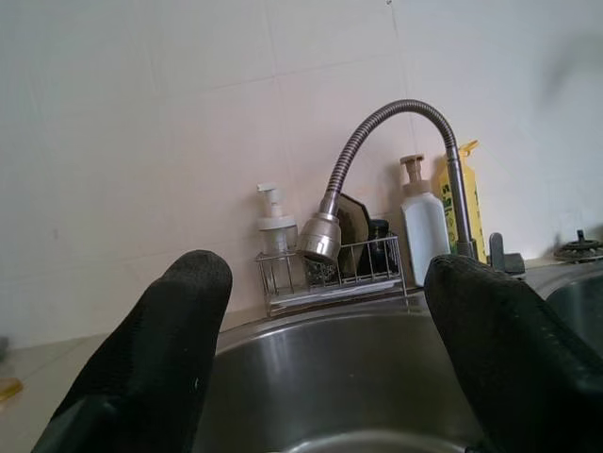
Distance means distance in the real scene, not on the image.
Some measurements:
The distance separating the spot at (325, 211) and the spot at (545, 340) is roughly 0.30m.
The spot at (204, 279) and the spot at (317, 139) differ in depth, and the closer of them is the spot at (204, 279).
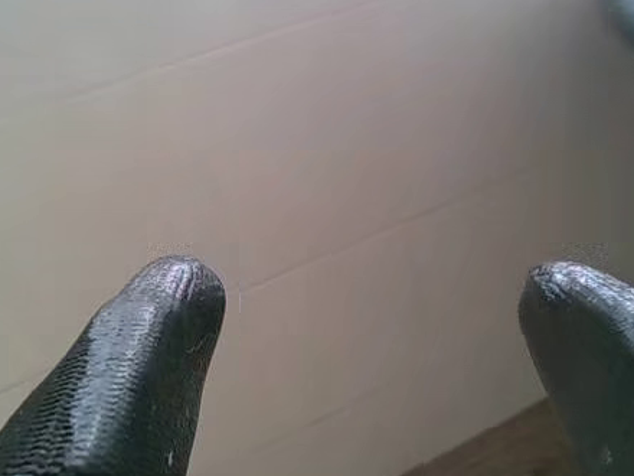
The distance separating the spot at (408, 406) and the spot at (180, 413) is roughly 0.81m.
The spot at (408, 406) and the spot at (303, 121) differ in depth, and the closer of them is the spot at (303, 121).
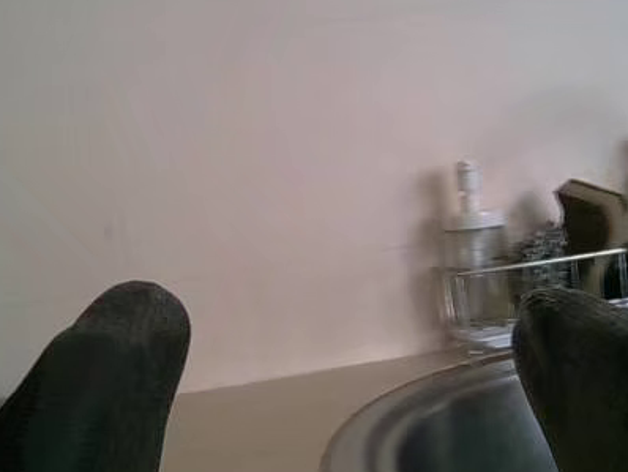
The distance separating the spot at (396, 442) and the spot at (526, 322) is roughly 0.36m.
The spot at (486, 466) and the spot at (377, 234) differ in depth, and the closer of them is the spot at (486, 466).
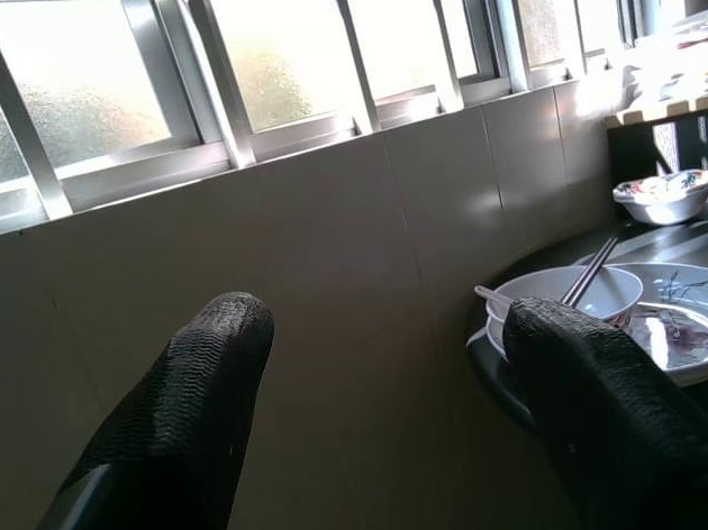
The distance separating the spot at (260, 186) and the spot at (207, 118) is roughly 0.12m.
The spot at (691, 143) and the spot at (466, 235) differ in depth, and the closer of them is the spot at (466, 235).
